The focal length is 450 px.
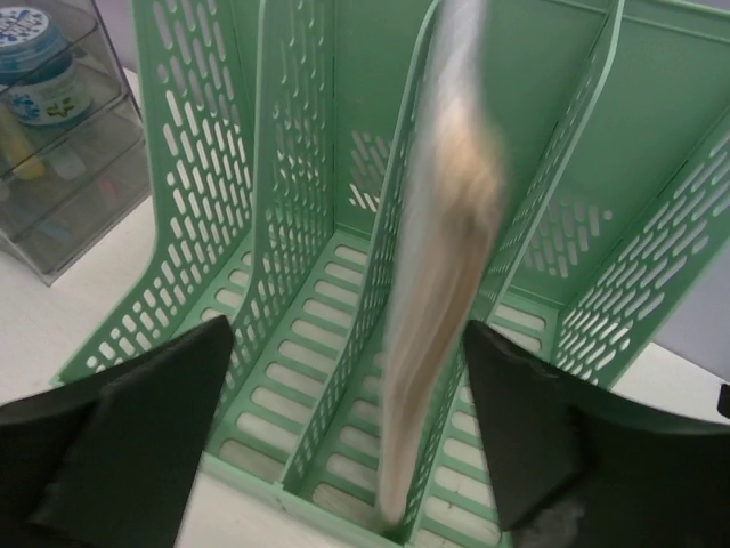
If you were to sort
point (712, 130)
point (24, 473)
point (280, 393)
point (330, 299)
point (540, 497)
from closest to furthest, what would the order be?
point (24, 473), point (540, 497), point (712, 130), point (280, 393), point (330, 299)

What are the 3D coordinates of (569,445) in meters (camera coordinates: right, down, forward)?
(0.035, 0.028, 0.075)

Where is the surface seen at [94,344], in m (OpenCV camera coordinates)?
(-0.187, 0.044, 0.305)

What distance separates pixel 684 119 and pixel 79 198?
481mm

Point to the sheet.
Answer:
[438,263]

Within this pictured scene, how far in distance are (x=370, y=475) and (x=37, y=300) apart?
1.123 feet

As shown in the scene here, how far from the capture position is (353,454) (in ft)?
1.133

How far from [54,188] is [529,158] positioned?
0.399 meters

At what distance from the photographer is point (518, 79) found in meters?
0.278

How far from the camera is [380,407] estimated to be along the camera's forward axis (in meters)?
0.370

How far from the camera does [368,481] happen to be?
0.336 meters

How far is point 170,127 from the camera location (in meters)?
0.292

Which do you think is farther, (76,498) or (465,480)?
(465,480)

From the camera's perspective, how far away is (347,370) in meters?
0.363

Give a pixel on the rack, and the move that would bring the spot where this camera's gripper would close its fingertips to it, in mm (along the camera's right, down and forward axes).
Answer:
[297,206], offset (-46, -74, 195)

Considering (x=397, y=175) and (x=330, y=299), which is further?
(x=330, y=299)

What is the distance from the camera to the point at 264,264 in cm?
33.5

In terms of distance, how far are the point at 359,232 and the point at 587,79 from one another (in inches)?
10.40

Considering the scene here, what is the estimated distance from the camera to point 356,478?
1.105ft
